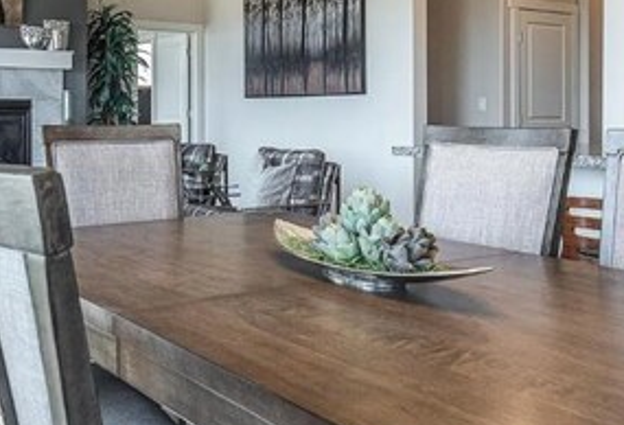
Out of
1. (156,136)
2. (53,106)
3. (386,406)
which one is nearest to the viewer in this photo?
(386,406)

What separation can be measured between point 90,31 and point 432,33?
121 inches

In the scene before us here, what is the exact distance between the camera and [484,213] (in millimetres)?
2130

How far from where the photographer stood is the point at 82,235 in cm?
199

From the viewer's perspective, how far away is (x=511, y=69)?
6437 millimetres

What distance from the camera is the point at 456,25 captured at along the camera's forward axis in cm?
674

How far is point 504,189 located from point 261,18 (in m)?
5.56

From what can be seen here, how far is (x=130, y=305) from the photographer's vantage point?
1293 millimetres

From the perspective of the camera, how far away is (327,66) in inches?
260

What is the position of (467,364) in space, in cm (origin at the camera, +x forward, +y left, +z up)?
(106, -19, -19)

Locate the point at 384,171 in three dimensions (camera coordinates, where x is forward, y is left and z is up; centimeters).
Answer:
(622, -54, 33)

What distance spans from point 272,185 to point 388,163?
1.43 metres

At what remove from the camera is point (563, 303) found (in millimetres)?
1393

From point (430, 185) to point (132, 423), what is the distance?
1.11 metres

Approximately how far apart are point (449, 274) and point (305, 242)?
0.37 meters

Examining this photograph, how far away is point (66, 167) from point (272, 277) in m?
0.95

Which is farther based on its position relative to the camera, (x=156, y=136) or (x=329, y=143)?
(x=329, y=143)

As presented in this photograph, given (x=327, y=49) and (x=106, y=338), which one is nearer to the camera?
(x=106, y=338)

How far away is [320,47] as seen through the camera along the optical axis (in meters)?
6.64

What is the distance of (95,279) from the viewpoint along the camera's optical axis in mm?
1483

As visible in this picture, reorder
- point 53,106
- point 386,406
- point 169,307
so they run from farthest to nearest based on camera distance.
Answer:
1. point 53,106
2. point 169,307
3. point 386,406

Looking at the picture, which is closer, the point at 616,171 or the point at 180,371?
the point at 180,371

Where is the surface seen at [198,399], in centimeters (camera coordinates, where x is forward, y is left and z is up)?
(106, 15, -25)
